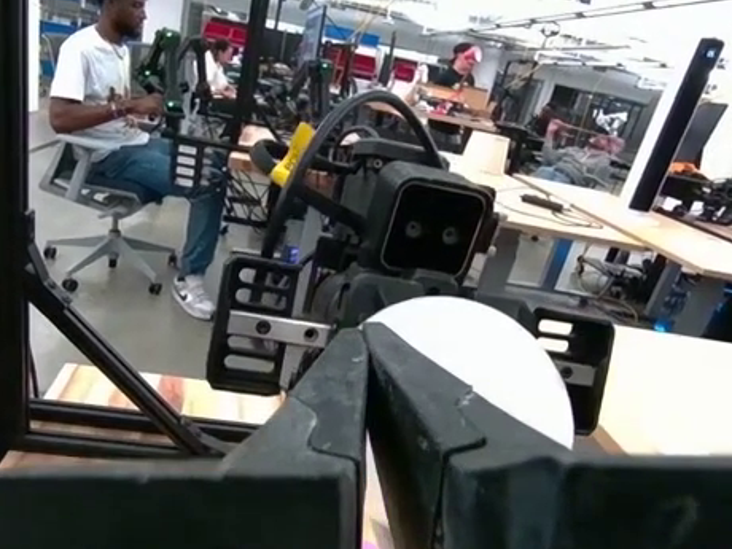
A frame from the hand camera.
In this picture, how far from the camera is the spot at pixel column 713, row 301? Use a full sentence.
The estimated depth of the spot at pixel column 713, row 301 from the camera is 8.2 feet.
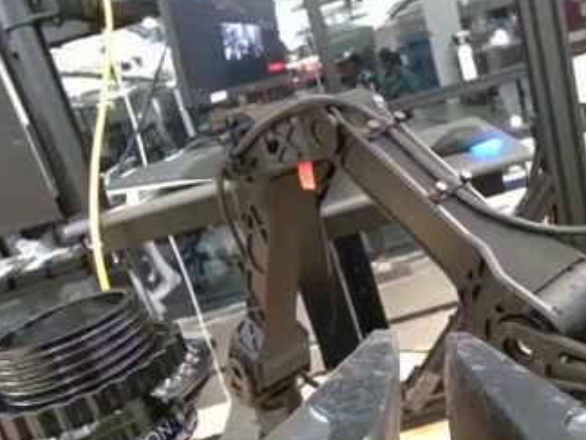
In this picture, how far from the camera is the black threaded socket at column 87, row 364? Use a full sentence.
The estimated depth of the black threaded socket at column 87, row 364 from the camera is 0.4 feet.
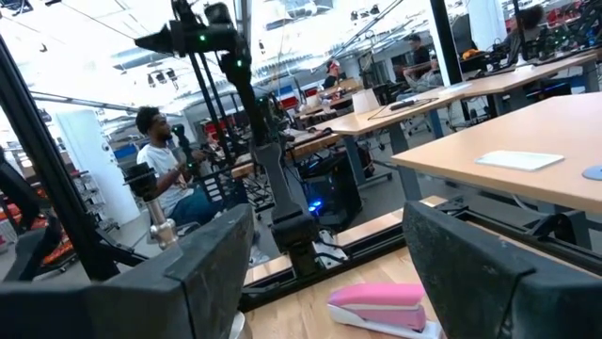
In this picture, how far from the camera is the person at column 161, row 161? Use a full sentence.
The estimated depth of the person at column 161, row 161 from the camera is 7.3 feet.
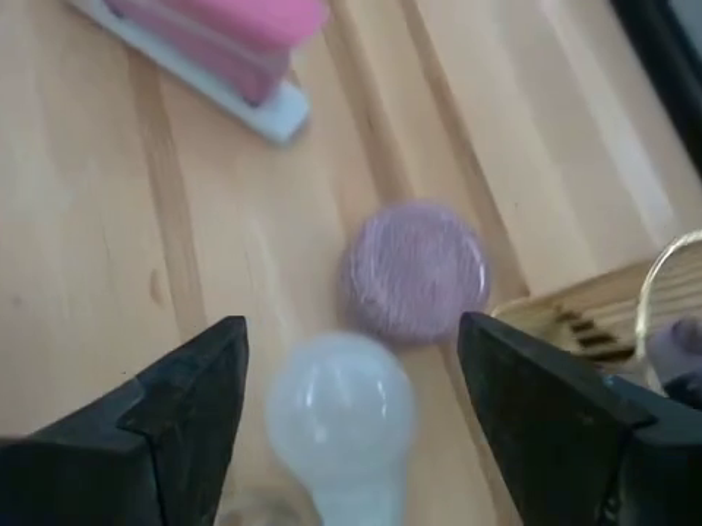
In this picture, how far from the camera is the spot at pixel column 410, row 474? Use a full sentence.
The estimated depth of the spot at pixel column 410, row 474 from the camera is 0.7 feet.
